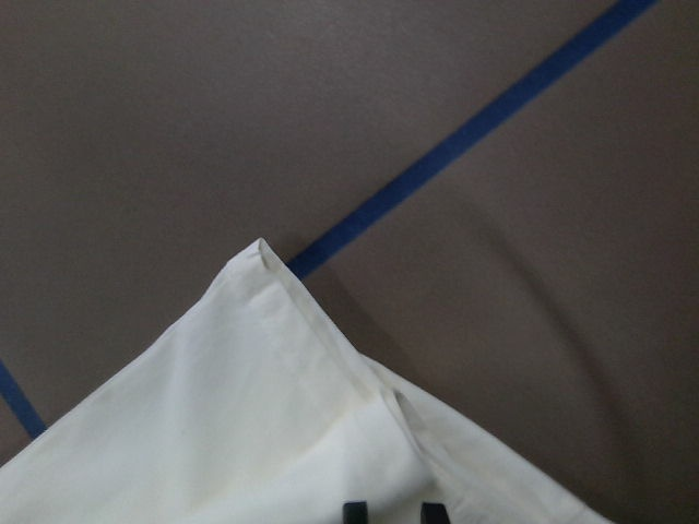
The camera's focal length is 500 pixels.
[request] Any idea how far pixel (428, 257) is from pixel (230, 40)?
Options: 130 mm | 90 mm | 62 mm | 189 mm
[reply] 130 mm
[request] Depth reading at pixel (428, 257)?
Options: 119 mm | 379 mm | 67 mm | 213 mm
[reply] 213 mm
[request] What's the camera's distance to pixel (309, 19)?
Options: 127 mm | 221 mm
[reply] 221 mm
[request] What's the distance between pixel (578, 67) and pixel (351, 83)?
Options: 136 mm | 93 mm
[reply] 93 mm
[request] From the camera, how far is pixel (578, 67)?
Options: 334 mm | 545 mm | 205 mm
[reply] 205 mm
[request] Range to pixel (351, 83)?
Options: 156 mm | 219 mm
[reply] 219 mm
